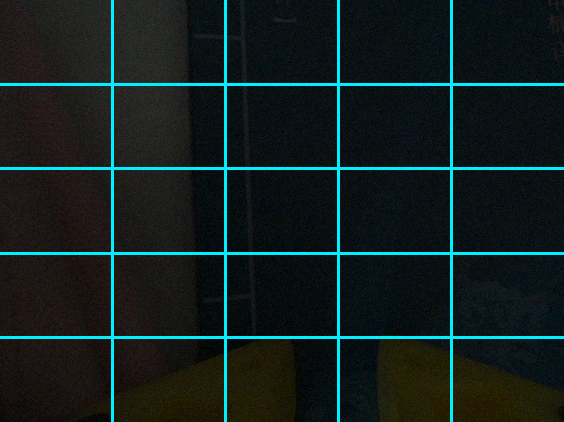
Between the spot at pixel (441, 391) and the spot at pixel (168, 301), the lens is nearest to the spot at pixel (441, 391).
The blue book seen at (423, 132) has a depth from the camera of 9.6 cm.
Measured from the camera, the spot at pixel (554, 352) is 9.5 cm away.
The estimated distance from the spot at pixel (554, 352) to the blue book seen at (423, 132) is 5.2 cm.
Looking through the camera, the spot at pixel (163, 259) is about 9.4 cm away.
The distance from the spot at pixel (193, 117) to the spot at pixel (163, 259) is 2.7 cm.
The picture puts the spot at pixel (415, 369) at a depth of 7.6 cm.
